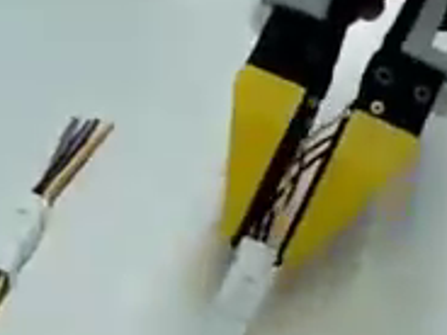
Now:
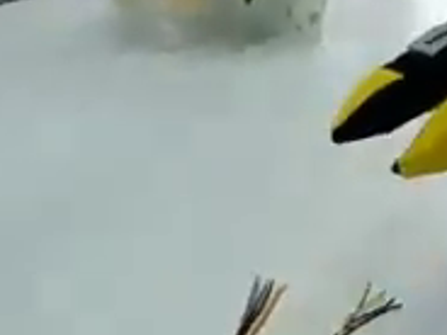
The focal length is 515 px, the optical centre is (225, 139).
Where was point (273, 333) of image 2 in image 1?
[86, 184]
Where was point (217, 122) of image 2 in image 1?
out of view
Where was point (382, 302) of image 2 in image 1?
hidden
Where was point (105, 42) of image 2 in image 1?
out of view
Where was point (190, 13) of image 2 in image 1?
out of view
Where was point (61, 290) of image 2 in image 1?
out of view
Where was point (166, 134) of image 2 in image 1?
out of view
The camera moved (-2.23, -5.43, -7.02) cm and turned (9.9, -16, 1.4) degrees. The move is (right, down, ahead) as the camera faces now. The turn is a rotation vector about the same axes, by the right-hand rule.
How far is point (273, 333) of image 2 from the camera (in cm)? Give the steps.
In image 1: (86, 184)
Lens distortion: too large to triangulate
Estimated depth ~ 27.1 cm
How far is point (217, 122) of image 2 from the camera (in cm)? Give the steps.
In image 1: out of view, so can't triangulate
Estimated depth ~ 51.2 cm
